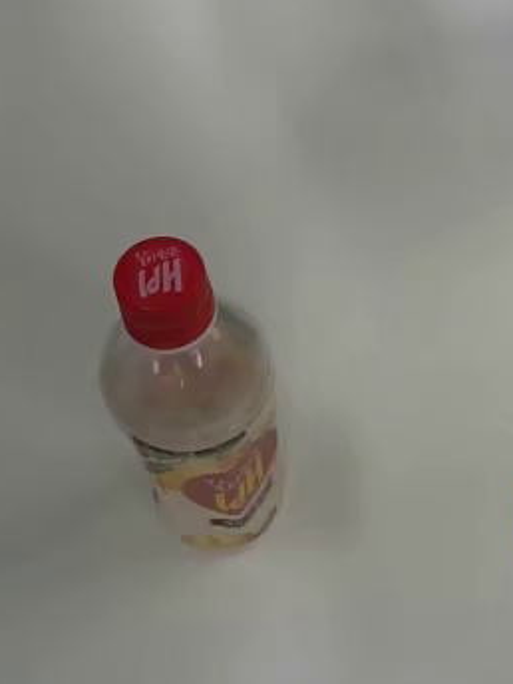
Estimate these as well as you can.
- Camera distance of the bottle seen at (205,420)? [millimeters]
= 282
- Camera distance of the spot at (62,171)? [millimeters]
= 548
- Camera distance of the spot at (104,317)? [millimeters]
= 486
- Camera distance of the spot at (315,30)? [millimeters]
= 616
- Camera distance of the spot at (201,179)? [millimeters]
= 541
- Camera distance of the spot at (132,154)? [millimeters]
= 556
